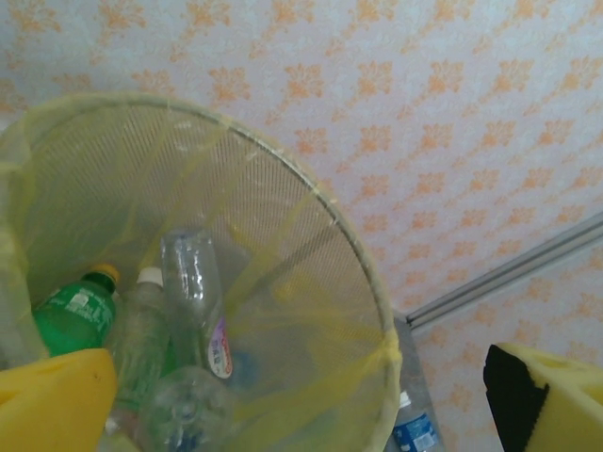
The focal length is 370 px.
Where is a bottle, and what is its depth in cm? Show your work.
Pixel: (73, 319)
Edge pixels: (66, 285), (103, 342)
Size in pixels = √((103 - 66)² + (342 - 285)²) = 68 px
Physical size ≈ 5.7 cm
Depth = focal length · physical size / size in pixels = 370 · 5.7 / 68 = 31.0 cm
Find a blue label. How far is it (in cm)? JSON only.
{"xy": [415, 435], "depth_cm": 60.4}
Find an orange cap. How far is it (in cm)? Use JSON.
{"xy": [107, 268], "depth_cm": 36.5}
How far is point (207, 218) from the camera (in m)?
0.356
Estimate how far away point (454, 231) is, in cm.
72.2
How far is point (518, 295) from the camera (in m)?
0.792
